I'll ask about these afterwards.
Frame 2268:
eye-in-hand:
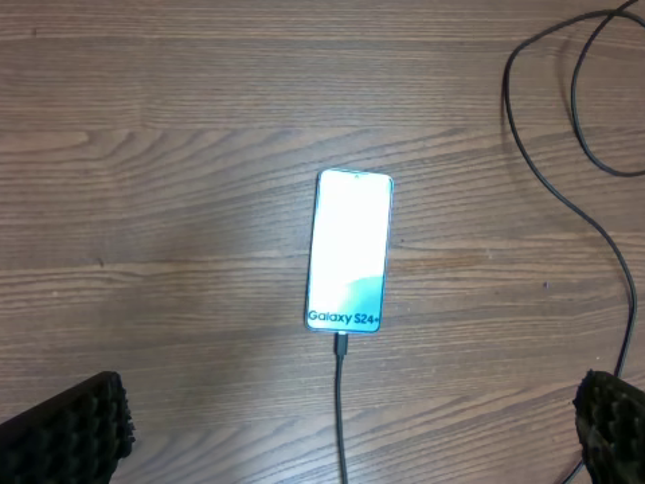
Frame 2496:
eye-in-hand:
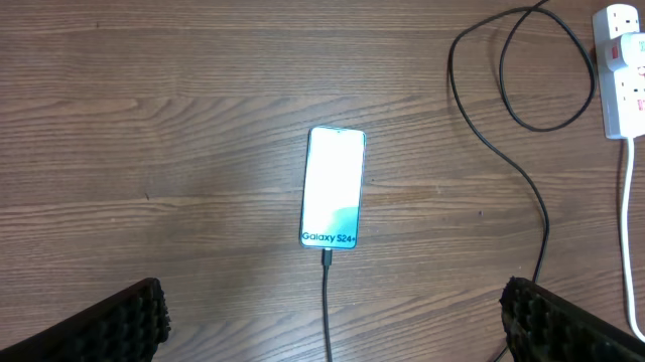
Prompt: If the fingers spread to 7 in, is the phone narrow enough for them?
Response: yes

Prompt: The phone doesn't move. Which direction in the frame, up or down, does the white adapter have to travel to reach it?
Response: down

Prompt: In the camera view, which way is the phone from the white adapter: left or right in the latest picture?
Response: left

